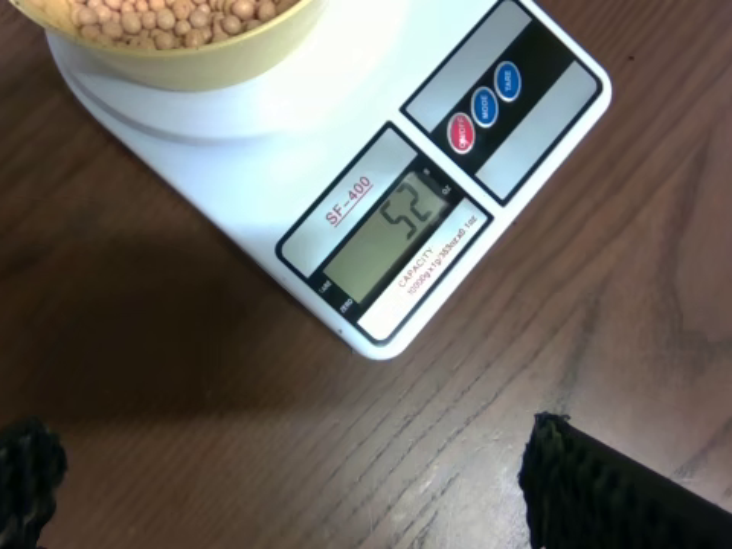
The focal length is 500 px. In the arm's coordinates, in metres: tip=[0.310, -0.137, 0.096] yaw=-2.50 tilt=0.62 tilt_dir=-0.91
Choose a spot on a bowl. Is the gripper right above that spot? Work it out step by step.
Bowl: pixel (206, 67)
Where the gripper would land: (298, 403)
Offset right in the picture ≈ -0.027 m
Offset up in the picture ≈ 0.104 m
Picture right, in the arm's axes = (cos(yaw), sin(yaw)) = (cos(-2.50), sin(-2.50)) = (-0.801, -0.598)
Picture up, in the arm's axes = (-sin(yaw), cos(yaw)) = (0.598, -0.801)
Move = offset right × picture right + offset up × picture up = -0.027 × (-0.801, -0.598) + 0.104 × (0.598, -0.801) = (0.084, -0.067) m
Goal = tip + move = (0.310, -0.137) + (0.084, -0.067) = (0.394, -0.204) m
Length of the move = √(0.084² + (-0.067)²) = 0.107 m
Lined up (within 0.02 m)? 0.107 ≥ 0.02, so no
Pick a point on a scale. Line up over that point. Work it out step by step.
Scale: pixel (365, 160)
Where the gripper would land: (298, 403)
Offset right in the picture ≈ 0.025 m
Offset up in the picture ≈ 0.091 m
Picture right, in the arm's axes = (cos(yaw), sin(yaw)) = (cos(-2.50), sin(-2.50)) = (-0.801, -0.598)
Picture up, in the arm's axes = (-sin(yaw), cos(yaw)) = (0.598, -0.801)
Move = offset right × picture right + offset up × picture up = 0.025 × (-0.801, -0.598) + 0.091 × (0.598, -0.801) = (0.034, -0.088) m
Goal = tip + move = (0.310, -0.137) + (0.034, -0.088) = (0.344, -0.225) m
Length of the move = √(0.034² + (-0.088)²) = 0.094 m
Lined up before moving (within 0.02 m)? 0.094 ≥ 0.02, so no
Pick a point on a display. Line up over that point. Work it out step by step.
Display: pixel (409, 212)
Where the gripper would land: (298, 403)
Offset right in the picture ≈ 0.042 m
Offset up in the picture ≈ 0.072 m
Picture right, in the arm's axes = (cos(yaw), sin(yaw)) = (cos(-2.50), sin(-2.50)) = (-0.801, -0.598)
Picture up, in the arm's axes = (-sin(yaw), cos(yaw)) = (0.598, -0.801)
Move = offset right × picture right + offset up × picture up = 0.042 × (-0.801, -0.598) + 0.072 × (0.598, -0.801) = (0.009, -0.083) m
Goal = tip + move = (0.310, -0.137) + (0.009, -0.083) = (0.319, -0.220) m
Length of the move = √(0.009² + (-0.083)²) = 0.083 m
Lined up before moving (within 0.02 m)? 0.083 ≥ 0.02, so no
